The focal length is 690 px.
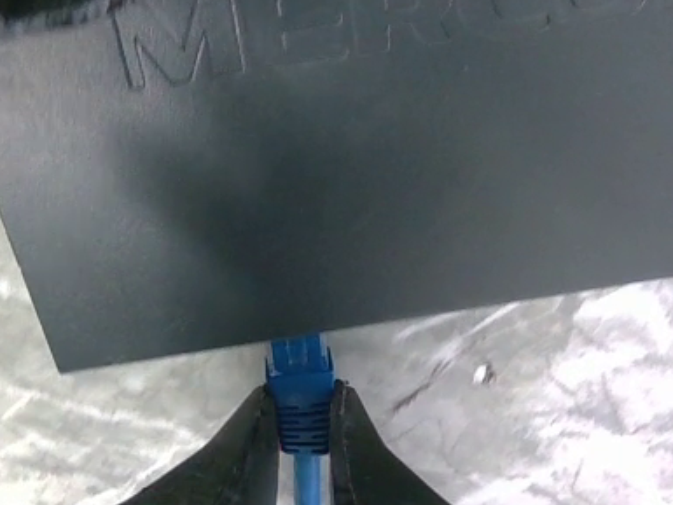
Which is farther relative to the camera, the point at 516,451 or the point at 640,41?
the point at 516,451

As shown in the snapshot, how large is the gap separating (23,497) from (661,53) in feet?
0.52

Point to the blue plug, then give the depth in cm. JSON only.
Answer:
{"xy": [299, 369], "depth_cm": 13.4}

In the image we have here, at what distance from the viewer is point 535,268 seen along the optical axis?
114 millimetres

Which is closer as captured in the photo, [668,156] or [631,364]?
[668,156]

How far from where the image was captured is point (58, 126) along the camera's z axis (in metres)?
0.10

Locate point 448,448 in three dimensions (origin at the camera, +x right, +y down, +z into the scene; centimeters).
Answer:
(2.7, 4.7, 16.3)

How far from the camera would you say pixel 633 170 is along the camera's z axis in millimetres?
108

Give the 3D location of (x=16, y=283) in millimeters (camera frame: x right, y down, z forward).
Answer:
(-64, 6, 136)

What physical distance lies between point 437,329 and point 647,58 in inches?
2.72

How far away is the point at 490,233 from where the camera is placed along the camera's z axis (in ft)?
0.36

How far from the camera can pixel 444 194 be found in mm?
107

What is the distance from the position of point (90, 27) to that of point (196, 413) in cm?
8.8

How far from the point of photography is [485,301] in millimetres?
116

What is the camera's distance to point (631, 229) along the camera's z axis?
112 millimetres

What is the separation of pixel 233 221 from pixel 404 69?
34 millimetres

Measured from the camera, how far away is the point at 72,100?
0.318 ft
